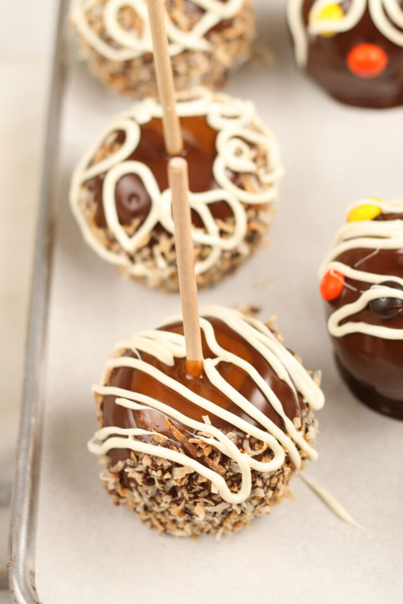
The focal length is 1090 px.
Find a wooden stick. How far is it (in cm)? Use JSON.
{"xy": [186, 264], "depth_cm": 35.1}
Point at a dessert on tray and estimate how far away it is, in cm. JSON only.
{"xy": [203, 424], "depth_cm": 37.4}
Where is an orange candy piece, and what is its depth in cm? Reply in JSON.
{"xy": [367, 60], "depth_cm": 49.0}
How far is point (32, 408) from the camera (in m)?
0.439
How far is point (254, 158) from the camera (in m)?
0.462
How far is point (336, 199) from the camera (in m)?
0.504
